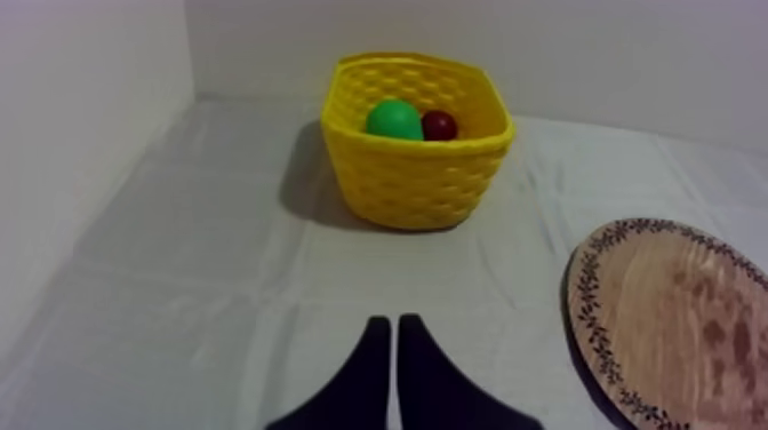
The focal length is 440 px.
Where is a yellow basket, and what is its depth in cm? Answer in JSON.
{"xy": [414, 182], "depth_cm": 40.0}
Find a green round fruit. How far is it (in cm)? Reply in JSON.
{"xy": [393, 121], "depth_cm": 50.9}
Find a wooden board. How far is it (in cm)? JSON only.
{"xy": [668, 292], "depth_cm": 37.7}
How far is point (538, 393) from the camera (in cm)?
30.6
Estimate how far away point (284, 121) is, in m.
0.641
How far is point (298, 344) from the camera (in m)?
0.343
